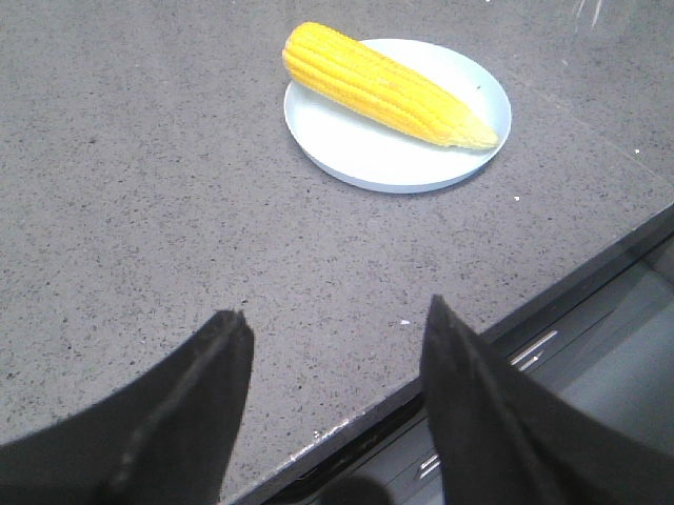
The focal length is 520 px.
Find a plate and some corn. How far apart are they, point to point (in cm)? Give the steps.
Plate: at (369, 155), depth: about 40.7 cm
Corn: at (329, 62), depth: about 39.9 cm
Offset in the image plane: about 7.7 cm
Depth offset = 40.7 - 39.9 = 0.8 cm
Straight-line distance = sqrt(offset in the image plane^2 + depth offset^2) = sqrt(7.7^2 + 0.8^2) = 7.7 cm
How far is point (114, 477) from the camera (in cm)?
6.2
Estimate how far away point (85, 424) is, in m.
0.07
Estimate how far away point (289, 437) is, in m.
0.28
